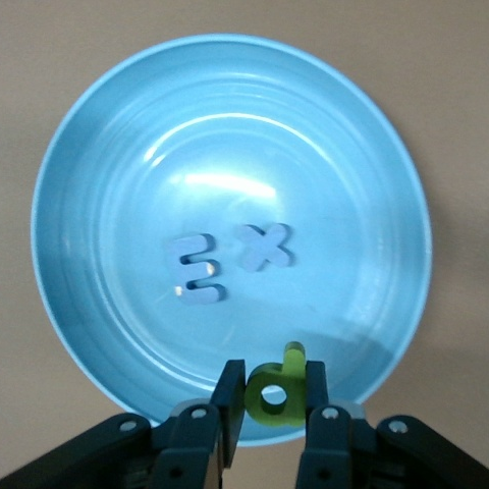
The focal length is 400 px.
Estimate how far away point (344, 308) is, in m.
0.202
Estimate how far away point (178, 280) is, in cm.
20.9
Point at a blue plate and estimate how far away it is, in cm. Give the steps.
Pixel: (230, 208)
Edges: (32, 242), (425, 204)
Apparent size = sqrt((425 - 32)**2 + (242 - 204)**2) = 395 px
Real size ~ 19.5 cm
Distance from the camera = focal length * real size / apparent size = 400 * 19.5 / 395 = 19.7 cm
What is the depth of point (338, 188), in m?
0.193
